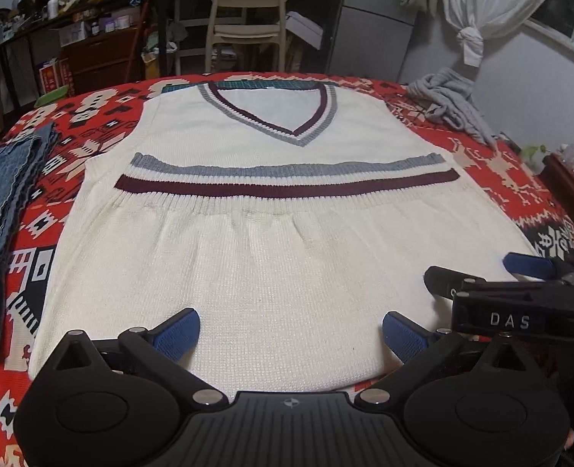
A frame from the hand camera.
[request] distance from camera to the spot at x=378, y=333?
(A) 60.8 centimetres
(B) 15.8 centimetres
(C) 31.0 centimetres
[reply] (B)
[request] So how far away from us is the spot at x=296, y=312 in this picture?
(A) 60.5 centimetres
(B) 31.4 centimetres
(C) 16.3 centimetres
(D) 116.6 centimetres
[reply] (C)
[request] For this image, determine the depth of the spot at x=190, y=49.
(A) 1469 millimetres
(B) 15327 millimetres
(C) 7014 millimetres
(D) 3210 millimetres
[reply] (A)
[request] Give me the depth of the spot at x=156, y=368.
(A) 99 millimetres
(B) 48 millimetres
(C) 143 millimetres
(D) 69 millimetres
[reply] (D)
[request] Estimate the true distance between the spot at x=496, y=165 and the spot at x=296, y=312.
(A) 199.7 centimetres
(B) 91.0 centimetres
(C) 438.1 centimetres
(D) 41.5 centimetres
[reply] (D)
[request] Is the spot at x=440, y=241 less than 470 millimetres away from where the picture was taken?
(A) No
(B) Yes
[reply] (B)
